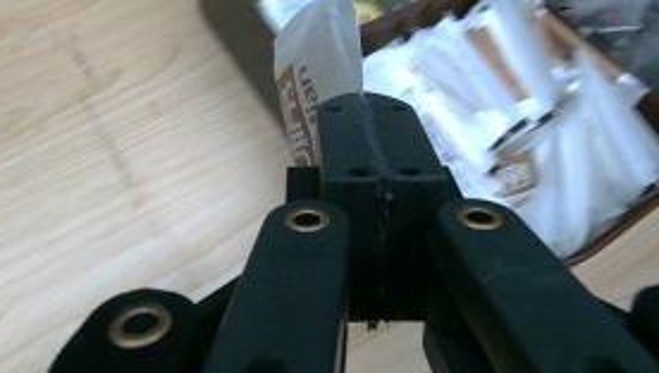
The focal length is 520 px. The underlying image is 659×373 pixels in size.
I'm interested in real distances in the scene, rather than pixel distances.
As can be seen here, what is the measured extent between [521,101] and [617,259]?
87 millimetres

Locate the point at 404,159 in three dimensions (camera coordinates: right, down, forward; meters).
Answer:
(0.013, -0.005, 0.093)

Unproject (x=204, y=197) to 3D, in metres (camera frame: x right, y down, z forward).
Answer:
(-0.057, 0.005, 0.235)

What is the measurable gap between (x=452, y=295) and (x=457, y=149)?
0.443ft

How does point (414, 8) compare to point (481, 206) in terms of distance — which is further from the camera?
point (414, 8)

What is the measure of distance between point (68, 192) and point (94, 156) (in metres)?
0.02

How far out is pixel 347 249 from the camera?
7.4 centimetres

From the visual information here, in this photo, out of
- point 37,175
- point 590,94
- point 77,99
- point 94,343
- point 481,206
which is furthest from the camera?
point 77,99

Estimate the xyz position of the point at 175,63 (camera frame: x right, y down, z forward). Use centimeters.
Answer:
(-8.2, -6.5, 27.1)

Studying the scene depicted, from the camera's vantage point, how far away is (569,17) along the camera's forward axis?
23.1 centimetres

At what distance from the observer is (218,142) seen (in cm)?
24.9

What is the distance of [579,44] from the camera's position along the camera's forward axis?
0.741ft

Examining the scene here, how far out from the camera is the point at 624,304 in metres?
0.23

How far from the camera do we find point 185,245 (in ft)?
0.73

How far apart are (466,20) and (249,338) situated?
221 mm

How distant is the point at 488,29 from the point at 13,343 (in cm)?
23.7

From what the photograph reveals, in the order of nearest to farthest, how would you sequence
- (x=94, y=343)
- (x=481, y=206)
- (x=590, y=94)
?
(x=94, y=343) → (x=481, y=206) → (x=590, y=94)

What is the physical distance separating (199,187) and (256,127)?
0.04 m

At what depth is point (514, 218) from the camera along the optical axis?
0.265 ft

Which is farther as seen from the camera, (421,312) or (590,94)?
(590,94)

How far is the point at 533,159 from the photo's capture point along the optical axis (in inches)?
7.96

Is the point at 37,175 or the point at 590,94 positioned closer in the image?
the point at 590,94

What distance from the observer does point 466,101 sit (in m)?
0.22
